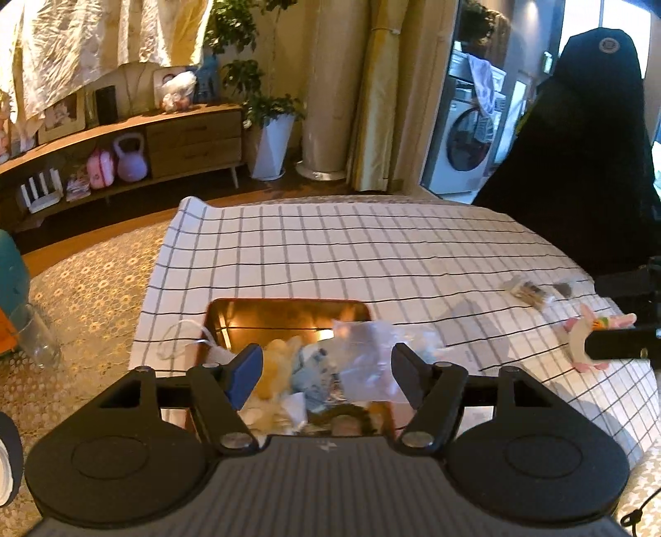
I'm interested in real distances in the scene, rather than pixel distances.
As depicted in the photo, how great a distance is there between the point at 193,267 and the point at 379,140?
1.414 metres

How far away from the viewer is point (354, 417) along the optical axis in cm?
26.8

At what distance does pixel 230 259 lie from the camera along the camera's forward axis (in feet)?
1.540

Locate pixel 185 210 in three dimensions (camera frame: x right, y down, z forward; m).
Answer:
(-0.266, -0.123, 0.529)

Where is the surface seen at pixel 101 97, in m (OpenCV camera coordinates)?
(-1.219, -0.962, 1.117)

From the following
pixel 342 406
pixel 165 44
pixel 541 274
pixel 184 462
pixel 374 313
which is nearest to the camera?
pixel 184 462

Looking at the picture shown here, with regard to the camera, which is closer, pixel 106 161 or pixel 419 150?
pixel 106 161

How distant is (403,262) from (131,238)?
495 millimetres

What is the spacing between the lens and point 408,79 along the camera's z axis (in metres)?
1.360

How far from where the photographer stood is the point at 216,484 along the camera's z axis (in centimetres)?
4.5

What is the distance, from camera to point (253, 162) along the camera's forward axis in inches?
64.91

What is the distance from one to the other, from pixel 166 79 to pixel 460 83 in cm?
168.5

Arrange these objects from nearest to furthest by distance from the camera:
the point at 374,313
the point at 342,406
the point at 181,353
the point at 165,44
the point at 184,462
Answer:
the point at 184,462 < the point at 342,406 < the point at 181,353 < the point at 374,313 < the point at 165,44

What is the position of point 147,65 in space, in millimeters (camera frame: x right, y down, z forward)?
(-991, -1156, 1187)

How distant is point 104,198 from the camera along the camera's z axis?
1436mm

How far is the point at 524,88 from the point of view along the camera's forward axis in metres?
1.758

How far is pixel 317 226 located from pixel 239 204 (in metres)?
1.097

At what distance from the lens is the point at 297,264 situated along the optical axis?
0.481 meters

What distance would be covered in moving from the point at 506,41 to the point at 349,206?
7.154 feet

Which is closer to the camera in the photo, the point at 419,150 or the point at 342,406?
the point at 342,406

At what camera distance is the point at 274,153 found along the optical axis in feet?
5.415

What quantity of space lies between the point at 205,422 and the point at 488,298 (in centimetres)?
49.4

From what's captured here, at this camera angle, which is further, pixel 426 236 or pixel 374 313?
pixel 426 236
